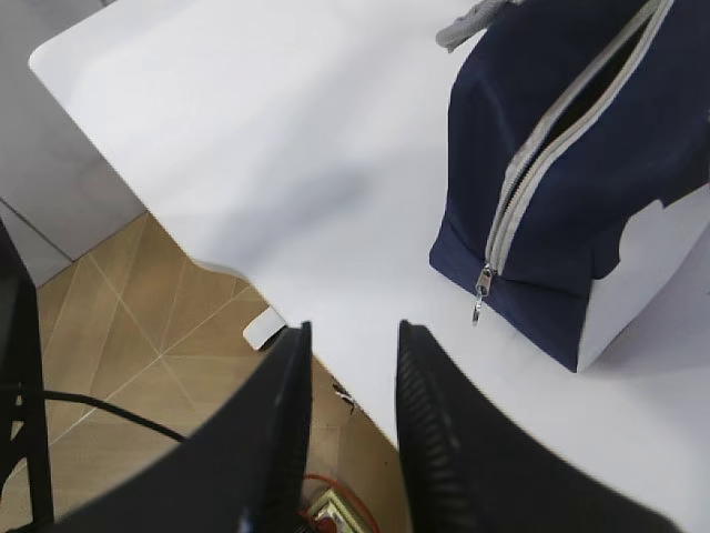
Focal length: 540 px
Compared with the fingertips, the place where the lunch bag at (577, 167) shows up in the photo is higher.
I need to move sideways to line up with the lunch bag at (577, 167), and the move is 4.2 in to the right.
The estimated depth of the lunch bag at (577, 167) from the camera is 10.0 in.
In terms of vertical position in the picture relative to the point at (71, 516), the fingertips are further up.
